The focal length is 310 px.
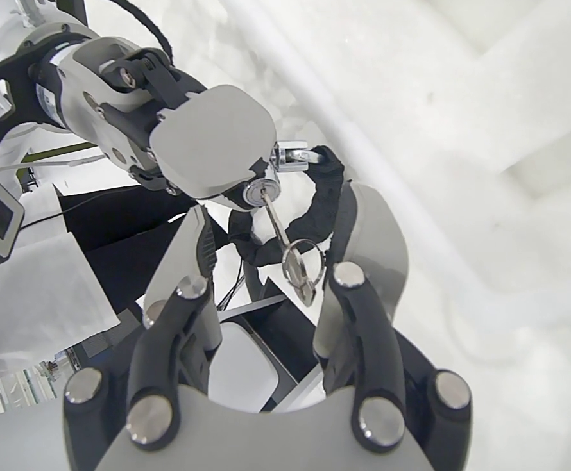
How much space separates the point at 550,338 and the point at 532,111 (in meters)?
0.15

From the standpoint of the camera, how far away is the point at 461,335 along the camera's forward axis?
0.779 ft

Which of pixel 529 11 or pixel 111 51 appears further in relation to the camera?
pixel 111 51

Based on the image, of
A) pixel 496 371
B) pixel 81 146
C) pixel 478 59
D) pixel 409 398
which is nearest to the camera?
pixel 409 398

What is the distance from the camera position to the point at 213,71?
11.43 inches

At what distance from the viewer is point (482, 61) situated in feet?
0.40

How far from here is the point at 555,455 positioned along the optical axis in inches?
8.75

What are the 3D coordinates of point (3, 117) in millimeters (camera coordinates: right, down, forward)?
(-167, -69, 164)

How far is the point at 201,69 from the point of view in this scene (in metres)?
0.30

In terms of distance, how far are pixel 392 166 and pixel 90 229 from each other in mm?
690

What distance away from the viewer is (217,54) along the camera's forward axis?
275 millimetres

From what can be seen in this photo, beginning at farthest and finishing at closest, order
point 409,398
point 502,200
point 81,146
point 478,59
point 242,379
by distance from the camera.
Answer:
point 81,146
point 242,379
point 502,200
point 478,59
point 409,398

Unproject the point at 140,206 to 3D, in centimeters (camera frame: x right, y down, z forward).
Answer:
(-36.0, -7.1, 73.6)

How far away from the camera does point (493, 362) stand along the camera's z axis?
0.748ft

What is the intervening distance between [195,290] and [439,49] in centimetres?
14.8

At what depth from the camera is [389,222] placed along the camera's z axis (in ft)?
0.34

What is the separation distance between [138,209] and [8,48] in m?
0.60

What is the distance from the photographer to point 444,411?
6.5cm

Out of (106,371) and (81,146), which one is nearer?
(106,371)

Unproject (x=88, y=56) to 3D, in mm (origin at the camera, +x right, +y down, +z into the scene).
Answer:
(-102, -92, 144)

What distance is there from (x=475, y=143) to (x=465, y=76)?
0.03 metres

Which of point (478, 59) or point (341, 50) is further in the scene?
point (341, 50)

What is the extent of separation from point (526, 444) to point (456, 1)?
0.31 m
